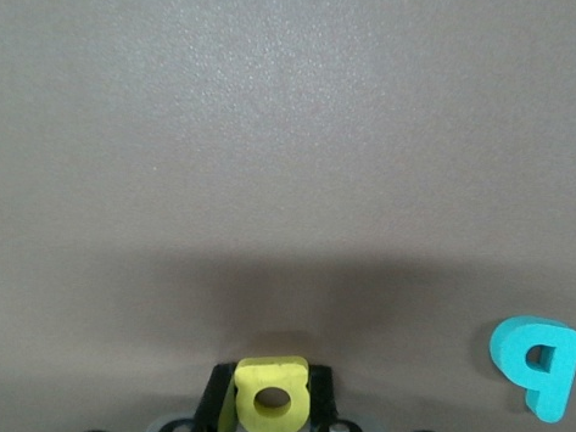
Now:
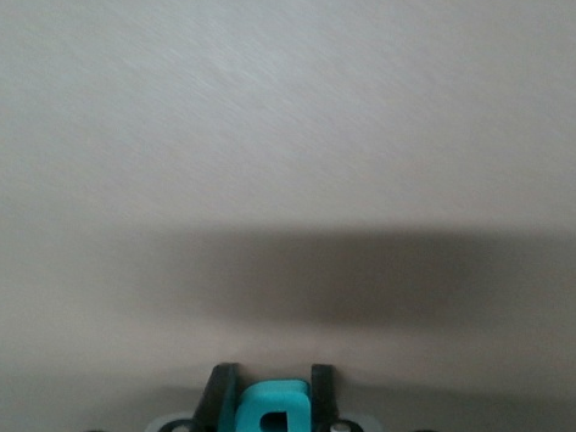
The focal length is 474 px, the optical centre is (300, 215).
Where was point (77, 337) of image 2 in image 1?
[284, 230]
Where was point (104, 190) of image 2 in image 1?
[332, 75]
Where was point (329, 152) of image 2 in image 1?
[567, 54]
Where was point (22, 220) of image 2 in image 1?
[240, 101]
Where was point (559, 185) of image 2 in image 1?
out of view
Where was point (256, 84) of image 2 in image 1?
out of view
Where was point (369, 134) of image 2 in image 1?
out of view
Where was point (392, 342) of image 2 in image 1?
out of view
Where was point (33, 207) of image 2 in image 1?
[254, 88]
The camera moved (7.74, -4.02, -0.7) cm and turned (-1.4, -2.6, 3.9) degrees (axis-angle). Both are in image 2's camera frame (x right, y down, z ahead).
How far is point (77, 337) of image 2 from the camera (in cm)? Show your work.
Match in image 1: (284, 230)
Lens distortion: small
Corrected for the turn = (284, 230) rotated by (1.4, 2.6, -3.9) degrees = (306, 219)
Disparity in x = 306 - 77 = 229 px
Pixels from centre = 306 - 300 = 6 px
Depth = (focal length · move right - pixels from centre · move ahead) / disparity = (474 · 7.74 - 6 · (-0.7)) / 229 = (3668.76 - (-4.2)) / 229 = 3672.96 / 229 = 16.0 cm
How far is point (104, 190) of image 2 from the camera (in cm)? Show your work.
Match in image 1: (332, 75)
Lens distortion: small
Corrected for the turn = (332, 75) rotated by (1.4, 2.6, -3.9) degrees = (344, 59)
Disparity in x = 344 - 104 = 240 px
Pixels from centre = 344 - 300 = 44 px
Depth = (focal length · move right - pixels from centre · move ahead) / disparity = (474 · 7.74 - 44 · (-0.7)) / 240 = (3668.76 - (-30.8)) / 240 = 3699.56 / 240 = 15.4 cm
